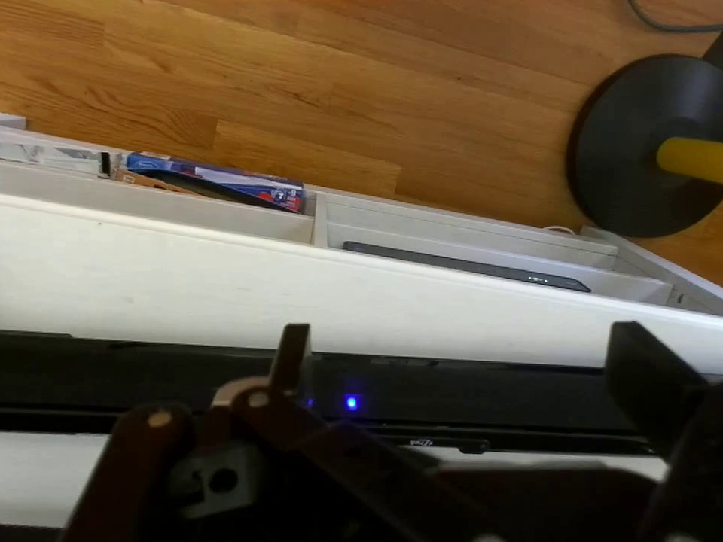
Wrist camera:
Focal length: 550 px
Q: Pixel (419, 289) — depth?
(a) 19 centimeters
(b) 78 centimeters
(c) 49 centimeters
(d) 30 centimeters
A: (c) 49 centimeters
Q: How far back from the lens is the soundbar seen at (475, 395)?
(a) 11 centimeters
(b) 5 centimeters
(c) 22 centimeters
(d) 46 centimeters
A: (d) 46 centimeters
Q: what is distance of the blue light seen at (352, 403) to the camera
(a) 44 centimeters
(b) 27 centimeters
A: (a) 44 centimeters
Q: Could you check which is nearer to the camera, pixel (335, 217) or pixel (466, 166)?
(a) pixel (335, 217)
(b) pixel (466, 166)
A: (a) pixel (335, 217)
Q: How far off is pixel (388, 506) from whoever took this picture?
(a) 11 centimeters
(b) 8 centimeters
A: (b) 8 centimeters
